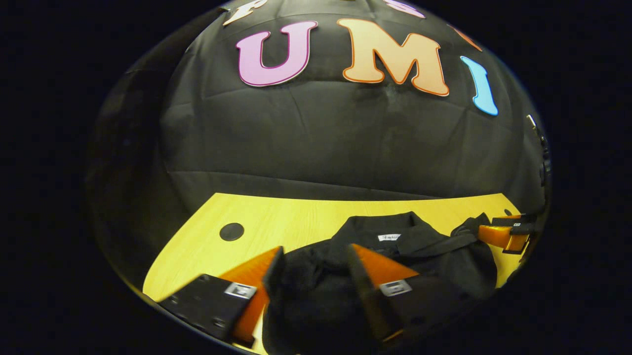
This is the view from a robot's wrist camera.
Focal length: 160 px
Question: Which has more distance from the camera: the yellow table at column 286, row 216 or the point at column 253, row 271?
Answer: The yellow table at column 286, row 216.

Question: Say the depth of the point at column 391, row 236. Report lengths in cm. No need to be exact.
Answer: Around 23 centimeters.

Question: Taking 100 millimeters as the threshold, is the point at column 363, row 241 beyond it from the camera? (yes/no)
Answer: Yes.

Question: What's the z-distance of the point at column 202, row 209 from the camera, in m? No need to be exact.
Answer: Around 0.30 meters.

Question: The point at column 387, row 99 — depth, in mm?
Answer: Around 337 millimeters.

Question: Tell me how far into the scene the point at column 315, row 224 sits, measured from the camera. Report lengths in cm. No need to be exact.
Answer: Around 29 centimeters.

